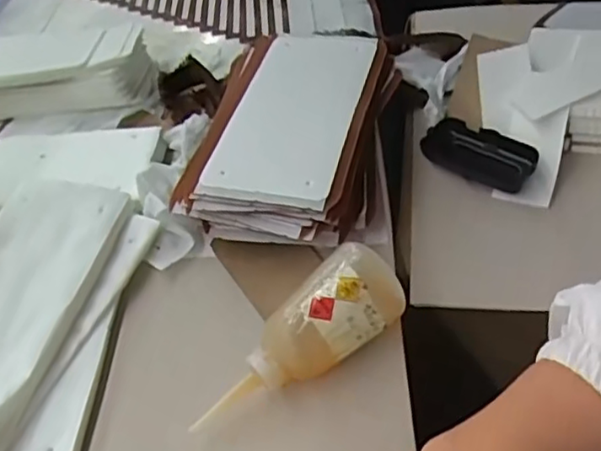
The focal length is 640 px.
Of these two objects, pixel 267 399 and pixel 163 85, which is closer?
pixel 267 399

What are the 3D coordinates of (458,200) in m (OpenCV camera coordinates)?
(0.156, -0.025, 0.634)

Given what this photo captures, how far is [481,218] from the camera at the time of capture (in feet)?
2.109

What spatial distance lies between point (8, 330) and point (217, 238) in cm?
17.5

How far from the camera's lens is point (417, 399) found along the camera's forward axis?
483 mm

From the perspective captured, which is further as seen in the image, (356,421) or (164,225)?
(164,225)

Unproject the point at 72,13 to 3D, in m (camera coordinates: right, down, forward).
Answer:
(-0.339, -0.315, 0.951)

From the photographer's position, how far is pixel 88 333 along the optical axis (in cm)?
50.0

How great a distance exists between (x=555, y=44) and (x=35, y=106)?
583 mm

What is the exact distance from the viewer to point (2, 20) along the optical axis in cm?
98.0

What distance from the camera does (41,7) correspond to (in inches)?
38.44

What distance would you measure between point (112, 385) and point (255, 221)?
0.167 m

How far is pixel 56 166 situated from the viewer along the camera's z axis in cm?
64.1

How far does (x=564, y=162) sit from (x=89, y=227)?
1.498ft

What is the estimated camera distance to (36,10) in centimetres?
97.0

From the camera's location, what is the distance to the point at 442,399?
19.63 inches

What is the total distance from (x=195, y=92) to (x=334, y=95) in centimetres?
16.1

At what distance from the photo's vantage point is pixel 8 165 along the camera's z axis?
0.627 meters

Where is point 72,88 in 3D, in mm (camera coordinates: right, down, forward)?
(-251, -151, 705)

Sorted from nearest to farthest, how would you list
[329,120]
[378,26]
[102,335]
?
[102,335] → [329,120] → [378,26]

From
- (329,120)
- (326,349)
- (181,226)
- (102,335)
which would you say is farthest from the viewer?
(329,120)

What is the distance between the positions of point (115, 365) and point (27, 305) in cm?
8.3
